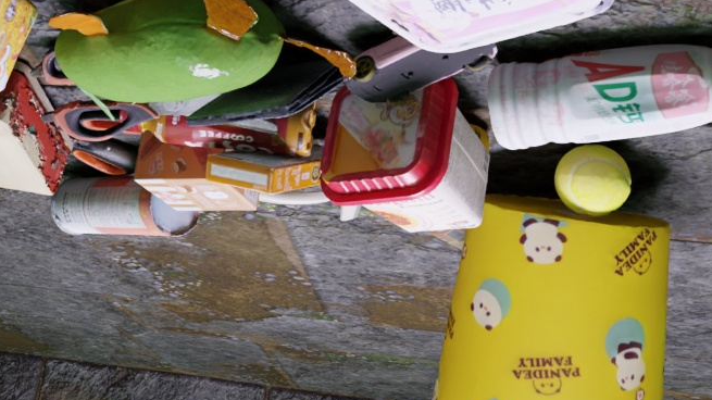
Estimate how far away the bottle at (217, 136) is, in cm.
90.5
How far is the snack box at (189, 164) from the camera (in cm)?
99.0
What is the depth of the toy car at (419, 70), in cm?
76.2
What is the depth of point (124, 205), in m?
1.108
